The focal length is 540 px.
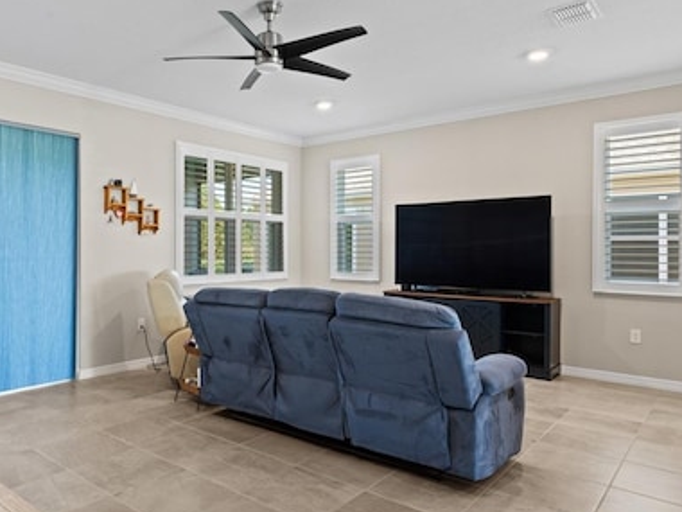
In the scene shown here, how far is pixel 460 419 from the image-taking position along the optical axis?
2.86 metres

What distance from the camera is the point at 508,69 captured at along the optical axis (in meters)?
4.90

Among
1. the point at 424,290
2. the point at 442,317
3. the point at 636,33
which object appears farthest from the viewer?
the point at 424,290

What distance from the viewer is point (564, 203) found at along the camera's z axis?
573 cm

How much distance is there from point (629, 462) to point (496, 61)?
123 inches

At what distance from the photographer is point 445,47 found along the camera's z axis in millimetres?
4343

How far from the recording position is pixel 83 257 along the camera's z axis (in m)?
4.90

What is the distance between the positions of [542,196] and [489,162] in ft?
2.60

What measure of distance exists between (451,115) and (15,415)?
5289mm

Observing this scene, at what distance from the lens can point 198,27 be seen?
146 inches

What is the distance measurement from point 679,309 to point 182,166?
498cm

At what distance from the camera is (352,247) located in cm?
729

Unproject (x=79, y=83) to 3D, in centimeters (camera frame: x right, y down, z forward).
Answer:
(-245, -162, 480)

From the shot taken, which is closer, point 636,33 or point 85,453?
point 85,453

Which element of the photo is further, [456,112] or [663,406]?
[456,112]

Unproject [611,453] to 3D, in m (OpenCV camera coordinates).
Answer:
(1.62, 1.21, 3.55)

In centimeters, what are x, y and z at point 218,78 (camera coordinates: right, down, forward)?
(-114, -162, 484)

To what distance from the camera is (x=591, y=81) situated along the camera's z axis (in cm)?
534

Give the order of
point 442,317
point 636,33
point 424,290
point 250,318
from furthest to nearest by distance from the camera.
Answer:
point 424,290, point 636,33, point 250,318, point 442,317

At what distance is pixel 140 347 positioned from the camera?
546 centimetres

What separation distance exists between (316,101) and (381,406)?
12.0ft

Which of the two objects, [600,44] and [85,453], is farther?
[600,44]

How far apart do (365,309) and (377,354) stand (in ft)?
0.82
